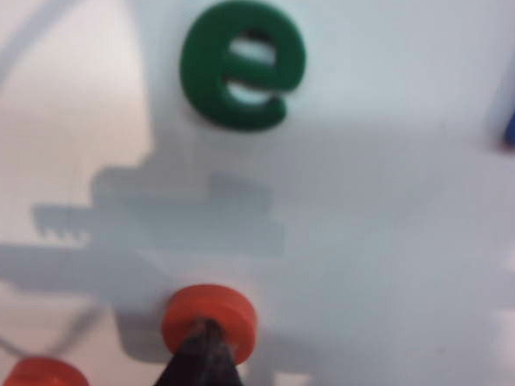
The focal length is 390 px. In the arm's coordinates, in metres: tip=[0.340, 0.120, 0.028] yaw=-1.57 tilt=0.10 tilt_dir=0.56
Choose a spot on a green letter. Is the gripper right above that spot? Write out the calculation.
Green letter: pixel (209, 63)
Going straight down, the gripper lands at: (213, 298)
Error right in the image ≈ 0.001 m
Error up in the image ≈ 0.061 m
Image right, in the arm's axes = (cos(yaw), sin(yaw)) = (cos(-1.57), sin(-1.57)) = (0.001, -1.000)
Image up, in the arm's axes = (-sin(yaw), cos(yaw)) = (1.000, 0.001)
Move = error right * image right + error up * image up = 0.001 * (0.001, -1.000) + 0.061 * (1.000, 0.001) = (0.061, -0.001) m
Goal = tip + move = (0.340, 0.120) + (0.061, -0.001) = (0.401, 0.119) m
Length of the move = sqrt(0.061^2 + (-0.001)^2) = 0.061 m
Lined up (within 0.02 m)? 0.061 >= 0.02, so no
